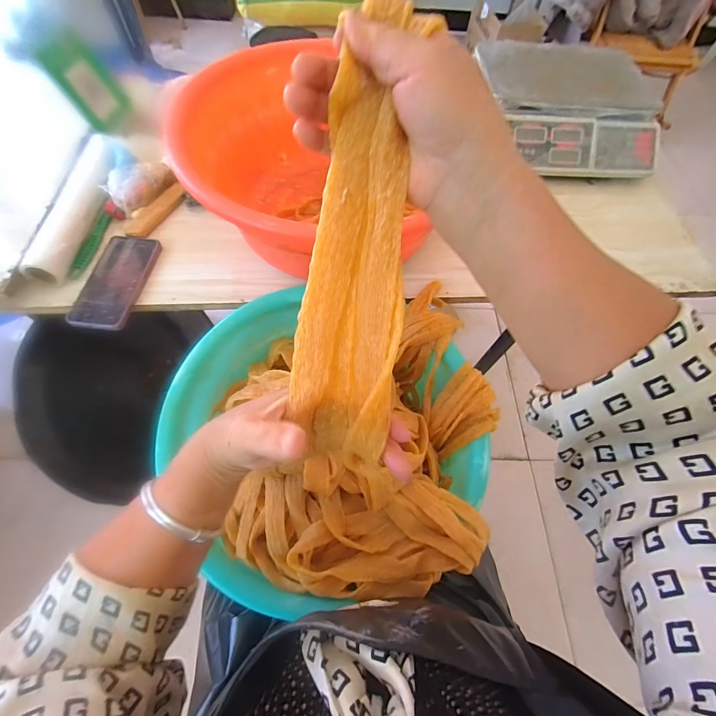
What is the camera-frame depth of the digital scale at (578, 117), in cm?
72.6
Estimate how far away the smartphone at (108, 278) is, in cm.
51.5
